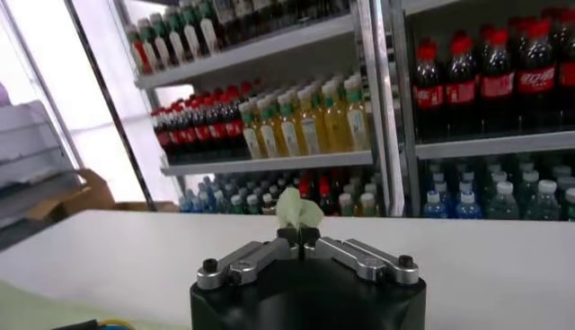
| which farther the spot at <342, 15> vs the spot at <140, 299> | the spot at <342, 15> |
| the spot at <51, 83> camera distance | 2.459 meters |
| distance between the spot at <234, 126> and the spot at <342, 15> | 0.491 meters |
| farther from camera (the spot at <473, 238> vs the spot at <73, 104>) | the spot at <73, 104> |
| distance camera to the spot at <234, 126> | 1.024 meters |
